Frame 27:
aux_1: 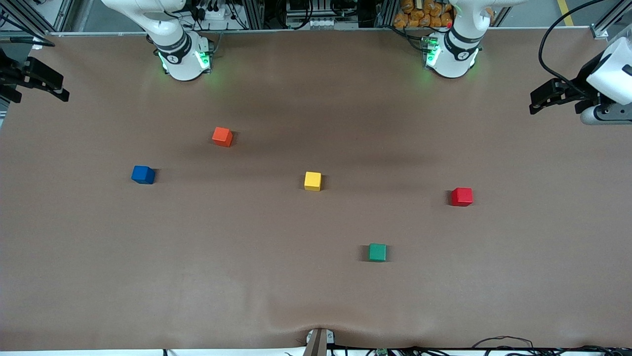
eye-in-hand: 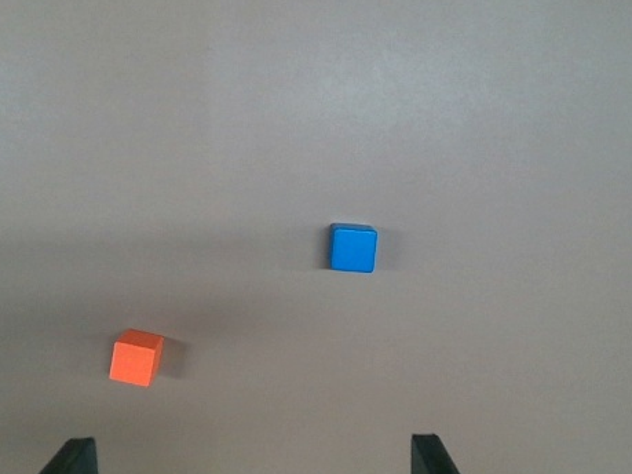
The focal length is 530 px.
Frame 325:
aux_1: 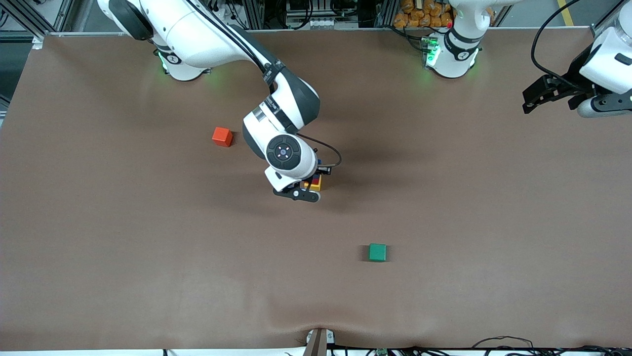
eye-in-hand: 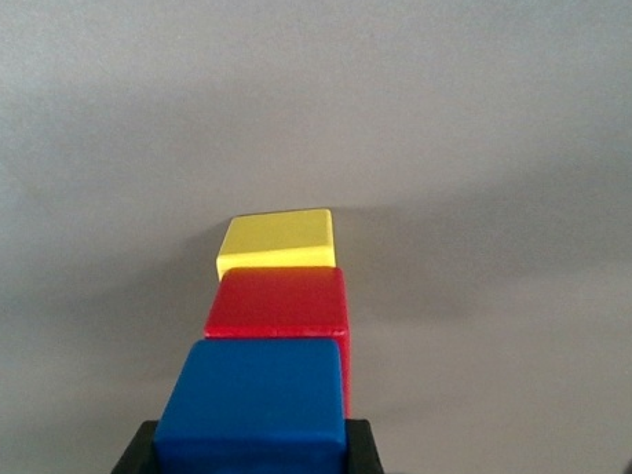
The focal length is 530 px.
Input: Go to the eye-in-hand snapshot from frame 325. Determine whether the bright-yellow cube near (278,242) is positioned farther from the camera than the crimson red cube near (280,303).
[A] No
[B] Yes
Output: B
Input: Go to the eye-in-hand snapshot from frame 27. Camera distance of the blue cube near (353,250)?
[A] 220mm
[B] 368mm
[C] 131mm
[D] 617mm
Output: D
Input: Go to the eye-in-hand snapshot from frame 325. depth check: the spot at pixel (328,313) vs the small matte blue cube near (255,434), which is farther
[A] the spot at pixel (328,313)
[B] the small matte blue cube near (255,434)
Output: A
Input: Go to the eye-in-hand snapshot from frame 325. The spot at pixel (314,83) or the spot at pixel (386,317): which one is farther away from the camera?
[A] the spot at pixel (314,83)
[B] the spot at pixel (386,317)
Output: B
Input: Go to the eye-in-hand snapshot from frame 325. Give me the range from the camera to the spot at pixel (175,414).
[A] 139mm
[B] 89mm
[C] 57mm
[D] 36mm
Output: A
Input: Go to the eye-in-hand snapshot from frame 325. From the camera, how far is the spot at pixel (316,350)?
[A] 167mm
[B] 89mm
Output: A
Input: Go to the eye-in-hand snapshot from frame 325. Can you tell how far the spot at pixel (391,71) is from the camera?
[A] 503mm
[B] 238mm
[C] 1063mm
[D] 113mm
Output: B
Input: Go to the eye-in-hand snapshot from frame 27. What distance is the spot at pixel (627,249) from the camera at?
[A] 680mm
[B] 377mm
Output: A
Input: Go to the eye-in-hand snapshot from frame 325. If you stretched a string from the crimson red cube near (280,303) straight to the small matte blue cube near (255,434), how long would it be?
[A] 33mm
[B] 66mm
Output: B
